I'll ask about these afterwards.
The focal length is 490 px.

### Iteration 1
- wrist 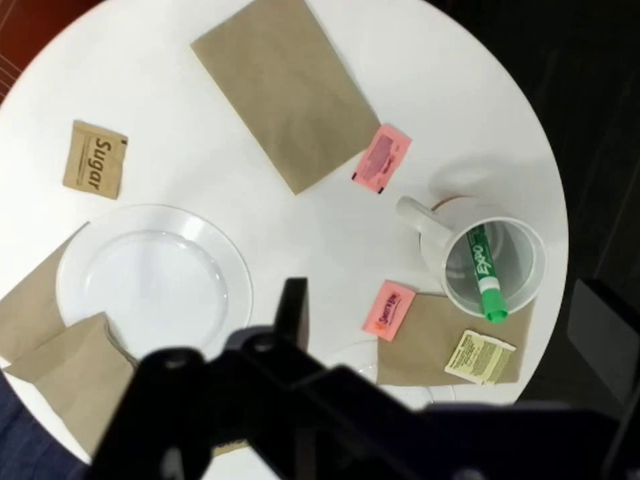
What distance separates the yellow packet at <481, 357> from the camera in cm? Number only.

53.3

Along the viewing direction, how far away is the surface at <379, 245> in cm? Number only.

49.6

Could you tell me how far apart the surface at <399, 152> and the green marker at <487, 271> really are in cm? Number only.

14.3


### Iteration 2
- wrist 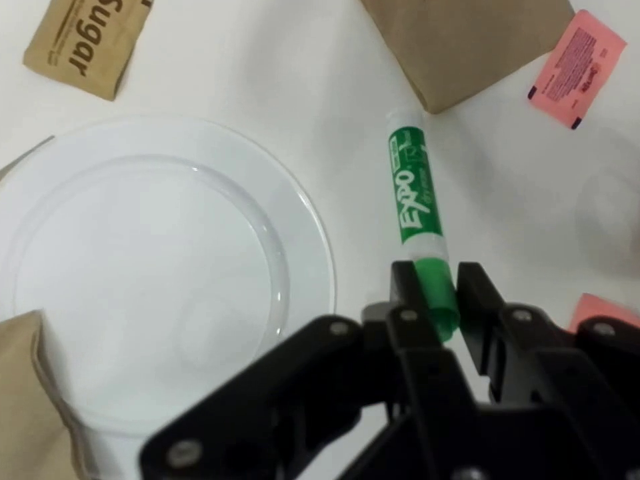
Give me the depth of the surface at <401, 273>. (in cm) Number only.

15.7

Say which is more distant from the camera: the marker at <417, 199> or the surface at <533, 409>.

marker at <417, 199>

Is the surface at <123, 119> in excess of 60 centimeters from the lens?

no

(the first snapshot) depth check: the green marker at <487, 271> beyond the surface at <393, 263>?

no

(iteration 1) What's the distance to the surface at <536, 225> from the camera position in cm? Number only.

49.7

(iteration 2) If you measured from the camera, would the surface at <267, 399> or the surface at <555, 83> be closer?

surface at <267, 399>

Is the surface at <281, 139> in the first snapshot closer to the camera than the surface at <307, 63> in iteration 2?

no

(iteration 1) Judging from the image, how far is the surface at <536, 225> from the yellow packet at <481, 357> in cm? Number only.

15.6

